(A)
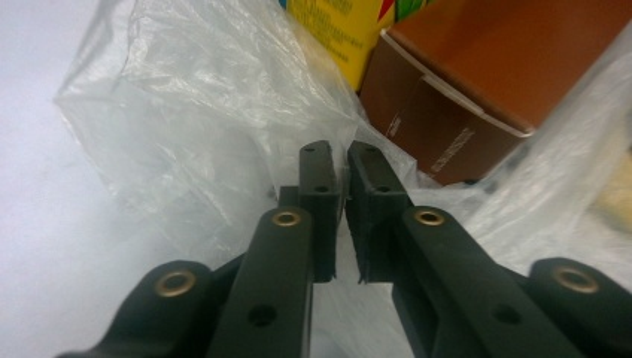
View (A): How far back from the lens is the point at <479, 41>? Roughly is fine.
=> Around 0.09 m.
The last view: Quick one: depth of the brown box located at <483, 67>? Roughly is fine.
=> Around 0.09 m.
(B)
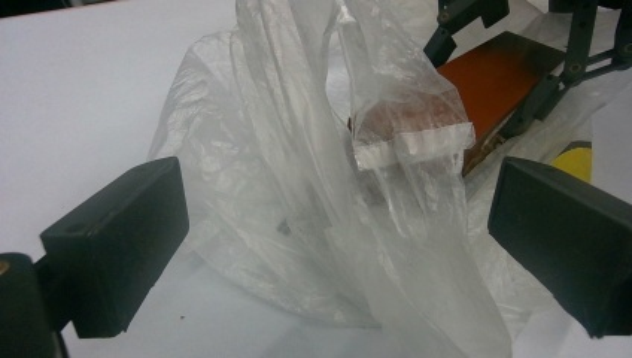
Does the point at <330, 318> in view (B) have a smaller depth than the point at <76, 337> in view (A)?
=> No.
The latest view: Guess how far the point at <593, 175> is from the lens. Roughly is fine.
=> Around 0.22 m.
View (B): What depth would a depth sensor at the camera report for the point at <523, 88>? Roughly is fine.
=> Around 0.19 m.
